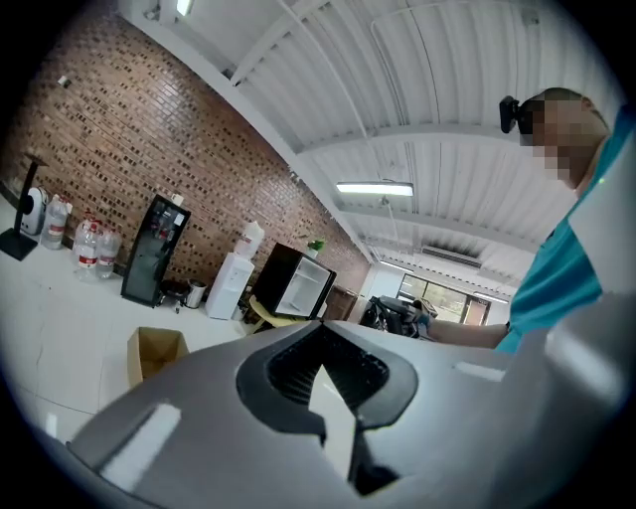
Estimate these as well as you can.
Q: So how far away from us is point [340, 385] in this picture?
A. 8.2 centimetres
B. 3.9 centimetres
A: A.
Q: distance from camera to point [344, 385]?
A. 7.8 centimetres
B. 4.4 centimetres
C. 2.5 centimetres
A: A.
